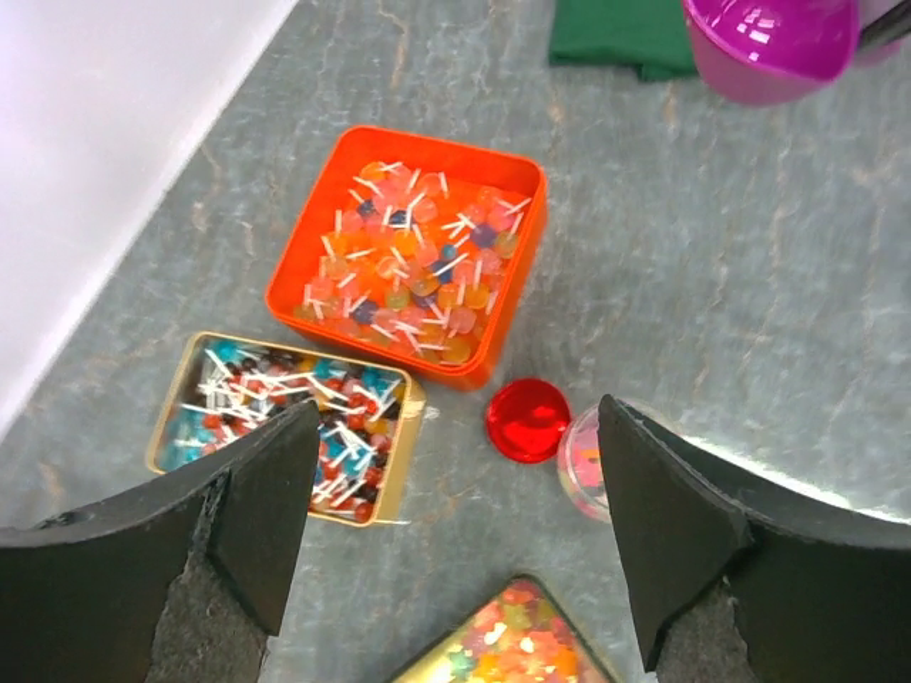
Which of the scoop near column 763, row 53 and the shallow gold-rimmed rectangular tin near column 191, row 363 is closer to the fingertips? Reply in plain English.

Of the shallow gold-rimmed rectangular tin near column 191, row 363 and the scoop near column 763, row 53, the manipulator's fingertips sit nearer to the scoop.

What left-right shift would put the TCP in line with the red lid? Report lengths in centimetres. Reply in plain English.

The lateral shift required before the jaws line up with the red lid is 5.1 cm to the right.

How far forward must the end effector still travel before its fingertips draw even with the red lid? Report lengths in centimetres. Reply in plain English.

The forward distance from the fingertips along the tool axis to the red lid is 14.8 cm.

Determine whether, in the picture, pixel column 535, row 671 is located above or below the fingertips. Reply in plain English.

In the picture, pixel column 535, row 671 is below the fingertips.

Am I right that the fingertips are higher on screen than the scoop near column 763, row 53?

No.

